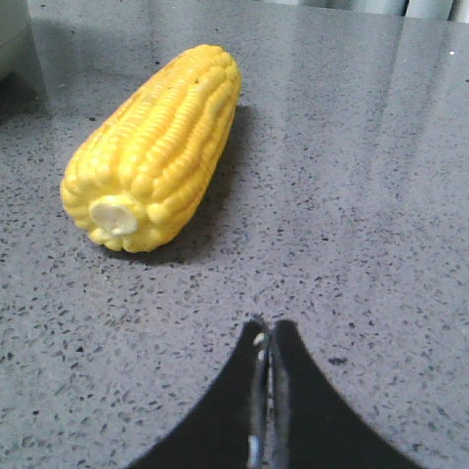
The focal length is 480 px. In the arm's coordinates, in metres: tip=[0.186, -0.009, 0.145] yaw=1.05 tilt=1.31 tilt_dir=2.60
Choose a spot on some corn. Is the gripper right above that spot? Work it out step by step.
Corn: at (154, 147)
Going straight down, the gripper lands at: (265, 440)
Gap right in the image ≈ -0.042 m
Gap up in the image ≈ 0.088 m
Image right, in the arm's axes = (cos(yaw), sin(yaw)) = (cos(1.05), sin(1.05)) = (0.498, 0.867)
Image up, in the arm's axes = (-sin(yaw), cos(yaw)) = (-0.867, 0.498)
Move = gap right * image right + gap up * image up = -0.042 * (0.498, 0.867) + 0.088 * (-0.867, 0.498) = (-0.097, 0.007) m
New position = tip + move = (0.186, -0.009) + (-0.097, 0.007) = (0.089, -0.002) m
Distance to move = sqrt((-0.097)^2 + 0.007^2) = 0.097 m
Lined up (within 0.02 m)? 0.097 >= 0.02, so no
